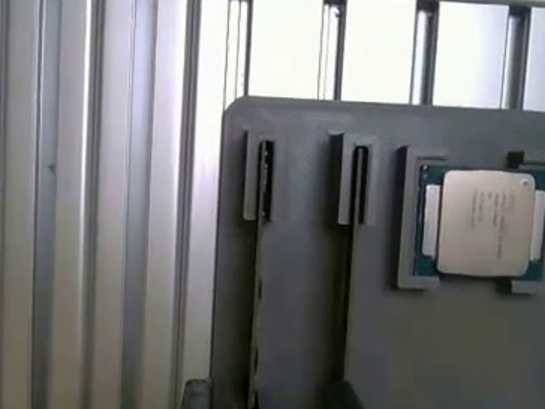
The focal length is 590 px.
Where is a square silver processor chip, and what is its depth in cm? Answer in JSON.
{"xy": [485, 220], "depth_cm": 23.4}
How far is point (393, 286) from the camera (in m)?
0.249
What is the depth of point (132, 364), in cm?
25.9
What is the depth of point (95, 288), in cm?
25.7
